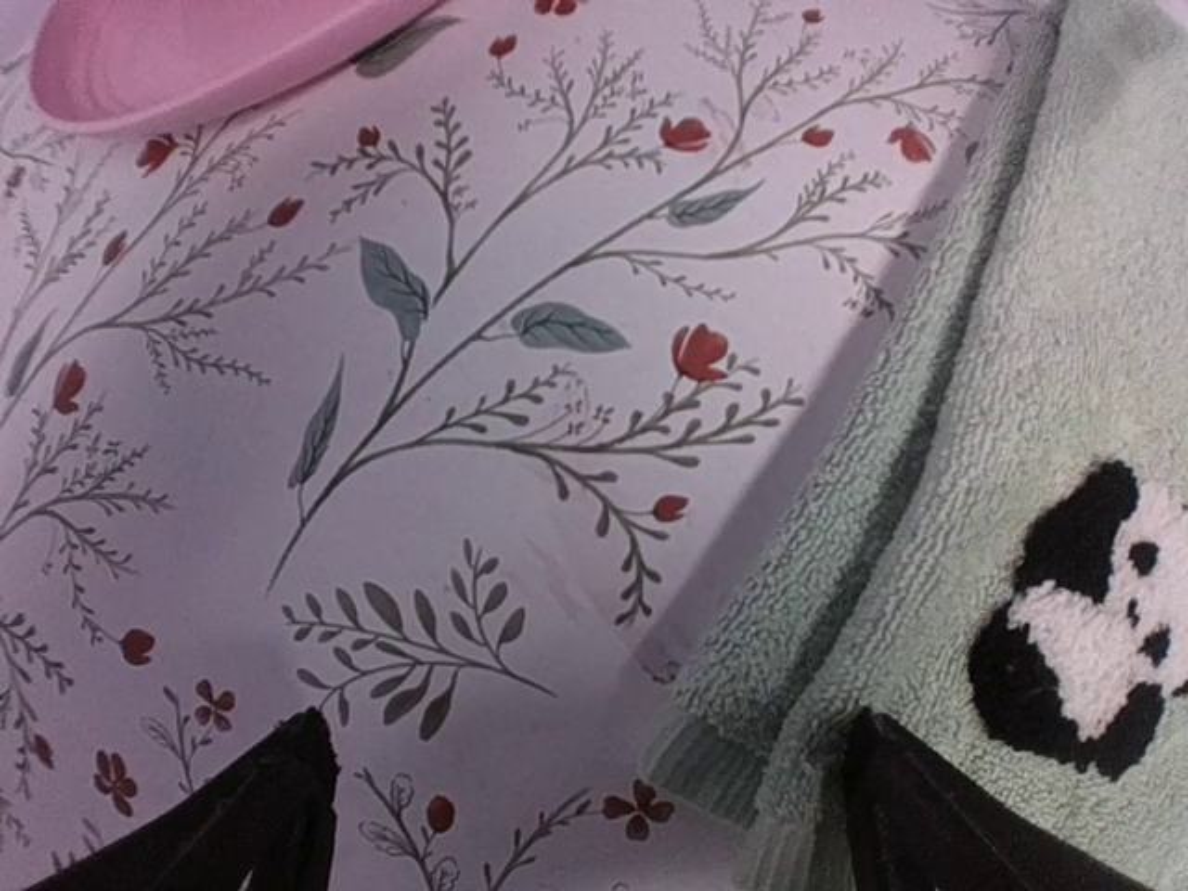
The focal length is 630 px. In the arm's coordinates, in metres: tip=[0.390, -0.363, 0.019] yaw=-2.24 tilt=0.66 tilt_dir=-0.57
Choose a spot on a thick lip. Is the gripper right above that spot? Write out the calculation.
Thick lip: at (348, 32)
Where the gripper would land: (596, 734)
Gap right in the picture ≈ -0.055 m
Gap up in the picture ≈ 0.150 m
Picture right, in the arm's axes = (cos(yaw), sin(yaw)) = (cos(-2.24), sin(-2.24)) = (-0.620, -0.784)
Picture up, in the arm's axes = (-sin(yaw), cos(yaw)) = (0.784, -0.620)
Move = gap right · picture right + gap up · picture up = -0.055 · (-0.620, -0.784) + 0.150 · (0.784, -0.620) = (0.152, -0.050) m
Target = tip + move = (0.390, -0.363) + (0.152, -0.050) = (0.542, -0.413) m
Length of the move = √(0.152² + (-0.050)²) = 0.160 m
Lined up (within 0.02 m)? 0.160 ≥ 0.02, so no
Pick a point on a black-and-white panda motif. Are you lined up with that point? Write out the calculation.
Black-and-white panda motif: at (1079, 663)
Where the gripper would land: (596, 734)
Gap right in the picture ≈ 0.089 m
Gap up in the picture ≈ 0.008 m
Picture right, in the arm's axes = (cos(yaw), sin(yaw)) = (cos(-2.24), sin(-2.24)) = (-0.620, -0.784)
Picture up, in the arm's axes = (-sin(yaw), cos(yaw)) = (0.784, -0.620)
Move = gap right · picture right + gap up · picture up = 0.089 · (-0.620, -0.784) + 0.008 · (0.784, -0.620) = (-0.049, -0.075) m
Target = tip + move = (0.390, -0.363) + (-0.049, -0.075) = (0.341, -0.438) m
Length of the move = √((-0.049)² + (-0.075)²) = 0.090 m
Lined up (within 0.02 m)? 0.090 ≥ 0.02, so no
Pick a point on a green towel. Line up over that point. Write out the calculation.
Green towel: at (971, 576)
Where the gripper would land: (596, 734)
Gap right in the picture ≈ 0.065 m
Gap up in the picture ≈ 0.027 m
Picture right, in the arm's axes = (cos(yaw), sin(yaw)) = (cos(-2.24), sin(-2.24)) = (-0.620, -0.784)
Picture up, in the arm's axes = (-sin(yaw), cos(yaw)) = (0.784, -0.620)
Move = gap right · picture right + gap up · picture up = 0.065 · (-0.620, -0.784) + 0.027 · (0.784, -0.620) = (-0.019, -0.068) m
Target = tip + move = (0.390, -0.363) + (-0.019, -0.068) = (0.371, -0.431) m
Length of the move = √((-0.019)² + (-0.068)²) = 0.071 m
Lined up to begin with (within 0.02 m)? 0.071 ≥ 0.02, so no
